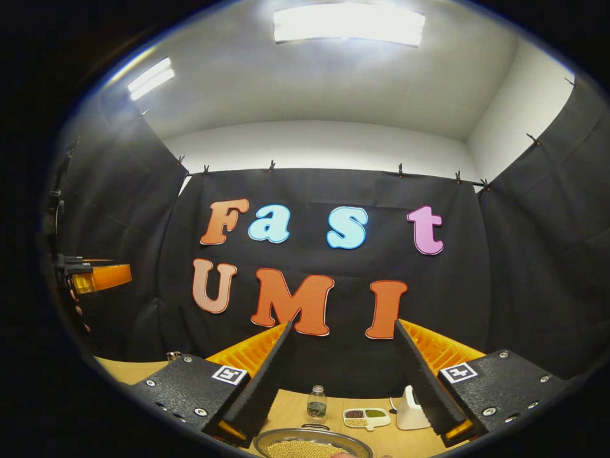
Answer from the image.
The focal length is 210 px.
**the surface at (255,176) further than 0.5 m from cam
Format: JSON**
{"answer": true}

**In this image, is the surface at (315,345) over 1 m away from the camera? Format: JSON**
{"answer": false}

**I'm trying to figure out if the surface at (375,178) or the surface at (375,146) is closer to the camera. Which? Format: JSON**
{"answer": "surface at (375,178)"}

**From this vantage point, how far off is the surface at (477,160) (meters)? Round it. Format: JSON**
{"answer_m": 1.98}

**In this picture, how far from the camera is the surface at (409,221) (meters)? Round it. Format: JSON**
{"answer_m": 0.89}

**How much is the distance from the surface at (452,320) to the surface at (315,345) (meters)? Round it. Format: JSON**
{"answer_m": 0.60}

**How far back from the lens is the surface at (452,320) (meters)? Round it. Format: JSON**
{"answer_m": 0.62}

**how far is the surface at (255,176) from the surface at (375,146) in real life
Report lengths in meters. Round it. Format: JSON**
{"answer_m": 2.05}

